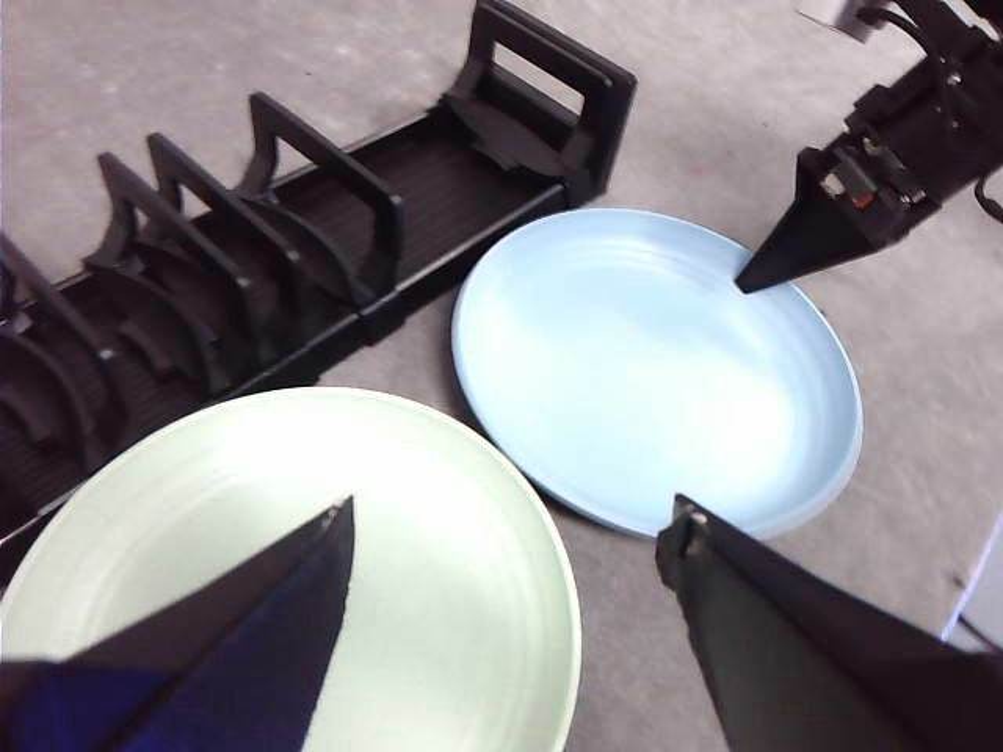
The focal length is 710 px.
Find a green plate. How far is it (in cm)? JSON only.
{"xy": [458, 654], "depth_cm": 27.6}
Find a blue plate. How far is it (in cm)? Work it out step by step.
Location: (635, 383)
Endpoints: (487, 254), (826, 502)
Apparent span = √((826 − 487)² + (502 − 254)²) = 420 px
Actual span ≈ 20.5 cm
Distance = focal length × actual span / apparent span = 710 × 20.5 / 420 = 34.7 cm
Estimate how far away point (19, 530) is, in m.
0.262
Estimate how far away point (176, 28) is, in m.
0.505
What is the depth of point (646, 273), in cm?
41.4
